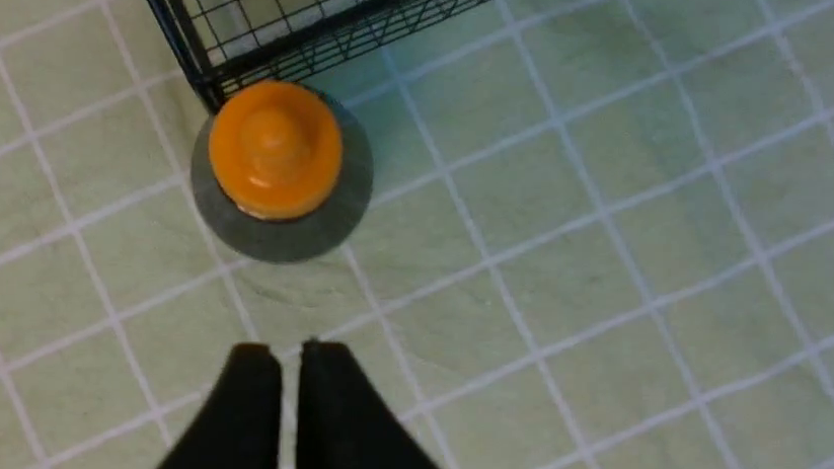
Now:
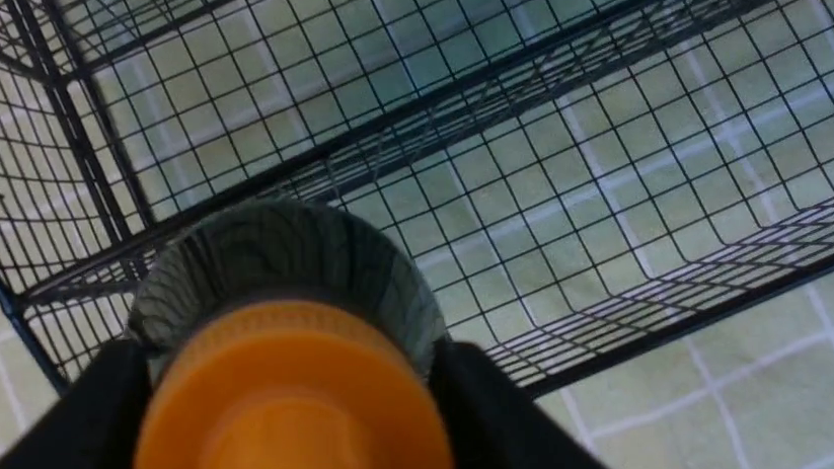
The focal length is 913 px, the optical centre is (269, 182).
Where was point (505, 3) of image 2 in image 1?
out of view
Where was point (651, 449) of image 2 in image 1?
[616, 129]
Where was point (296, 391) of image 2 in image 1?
moved
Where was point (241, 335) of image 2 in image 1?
moved
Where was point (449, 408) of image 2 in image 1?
on the gripper
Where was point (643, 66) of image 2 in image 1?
out of view
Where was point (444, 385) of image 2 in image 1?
on the gripper
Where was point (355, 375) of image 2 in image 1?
moved
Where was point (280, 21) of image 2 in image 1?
out of view
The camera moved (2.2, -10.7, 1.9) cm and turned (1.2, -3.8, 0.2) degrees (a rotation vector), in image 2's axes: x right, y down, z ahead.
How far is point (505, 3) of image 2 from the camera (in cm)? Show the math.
Match in image 1: out of view, so can't triangulate
Estimated depth ≈ 34.3 cm
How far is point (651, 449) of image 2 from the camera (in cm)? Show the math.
Match in image 1: (616, 129)
Lens distortion: small
With the camera's turn undone = (616, 129) rotated by (-1.2, 3.8, -0.2) degrees = (687, 146)
Disparity in y = 146 - 449 = -303 px
Pixels from centre = 146 - 182 = -36 px
Depth = (focal length × move down - pixels from centre × move ahead) / disparity = (913 × (-10.7) - (-36) × 1.9) / (-303) = (-9769.1 - (-68.4)) / (-303) = -9700.7 / (-303) = 32.0 cm
